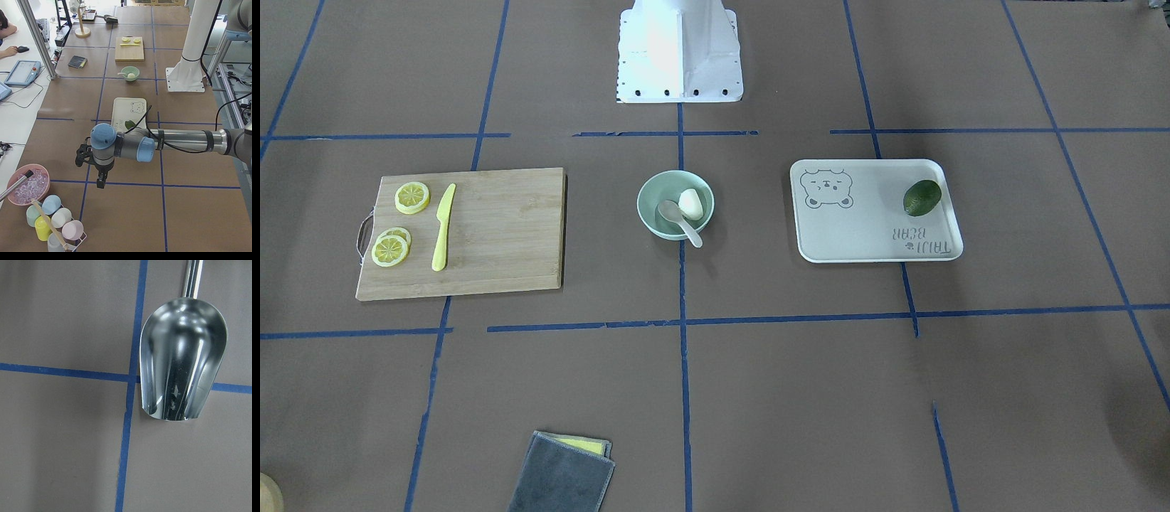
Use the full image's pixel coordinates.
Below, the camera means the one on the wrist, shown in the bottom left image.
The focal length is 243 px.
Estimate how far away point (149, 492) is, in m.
0.32
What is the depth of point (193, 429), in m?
0.32
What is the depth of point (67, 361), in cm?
33.4
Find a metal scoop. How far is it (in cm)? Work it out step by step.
Location: (181, 360)
Edge pixels: (140, 340), (226, 340)
Span in pixels = 226 − 140 = 86 px
Actual span ≈ 9.7 cm
Distance from the camera = focal length × actual span / span in pixels = 243 × 9.7 / 86 = 27.4 cm
